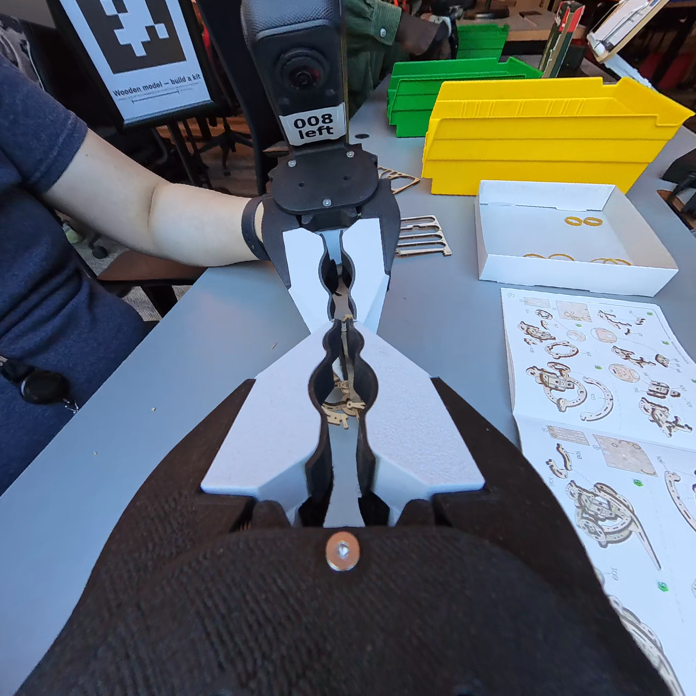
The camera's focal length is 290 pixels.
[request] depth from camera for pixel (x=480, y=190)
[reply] 400 millimetres
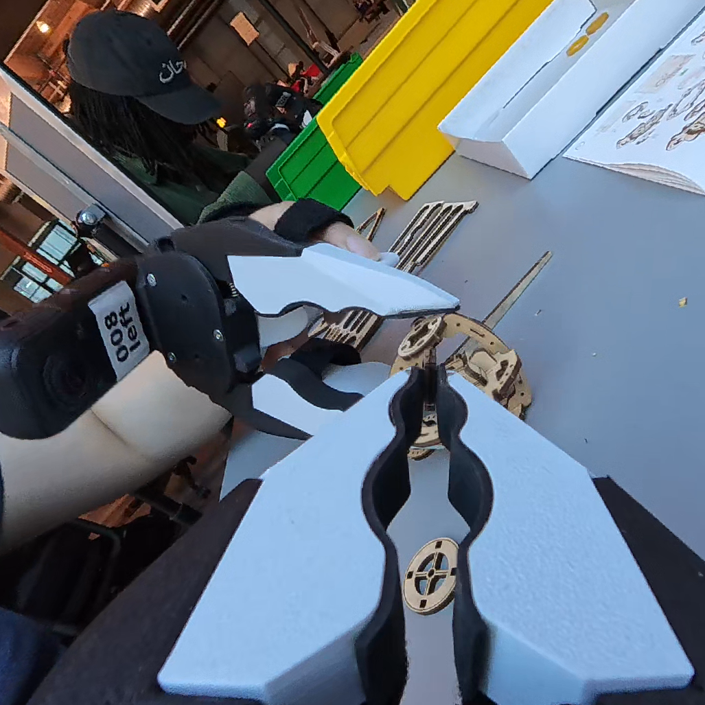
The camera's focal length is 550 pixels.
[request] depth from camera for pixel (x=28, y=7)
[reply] 4731 millimetres
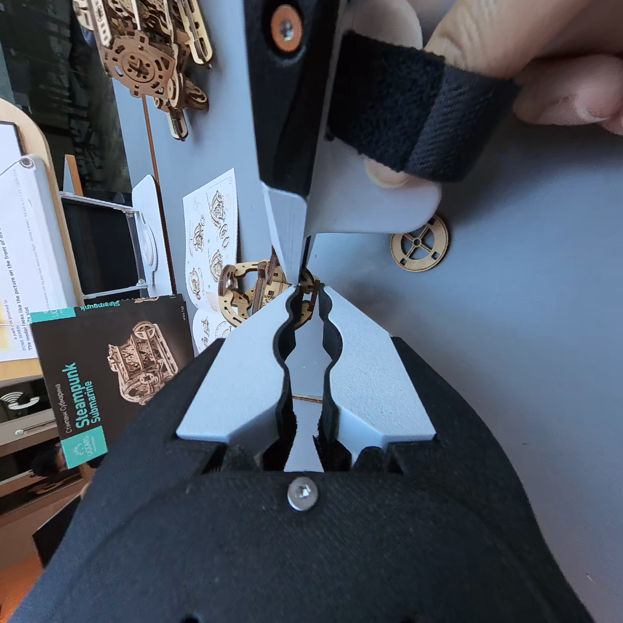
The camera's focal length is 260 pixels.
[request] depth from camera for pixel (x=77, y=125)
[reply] 3694 millimetres
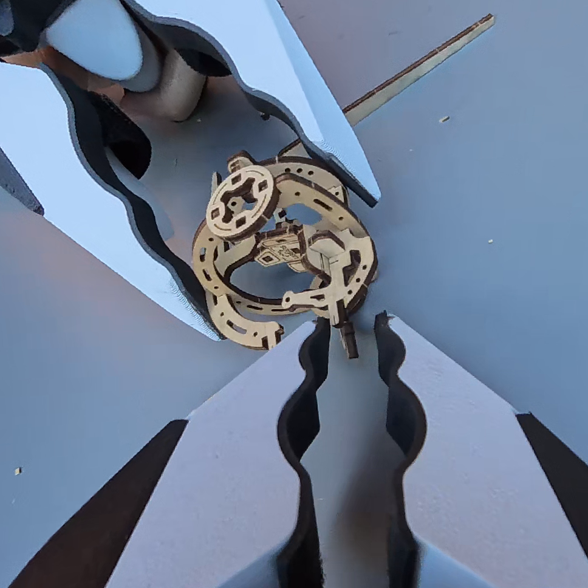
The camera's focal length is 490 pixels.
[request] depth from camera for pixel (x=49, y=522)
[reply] 194 millimetres
